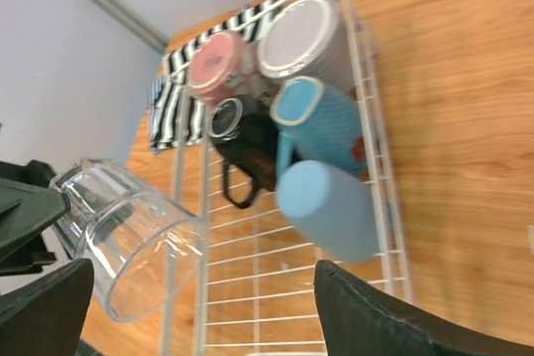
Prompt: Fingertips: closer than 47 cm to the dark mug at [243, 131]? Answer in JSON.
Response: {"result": true}

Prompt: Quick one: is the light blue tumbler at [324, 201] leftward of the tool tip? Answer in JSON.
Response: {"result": false}

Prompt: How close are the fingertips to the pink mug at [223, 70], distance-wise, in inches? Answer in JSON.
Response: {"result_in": 13.7}

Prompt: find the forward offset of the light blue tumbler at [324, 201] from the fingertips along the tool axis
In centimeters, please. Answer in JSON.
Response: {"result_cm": 12.9}

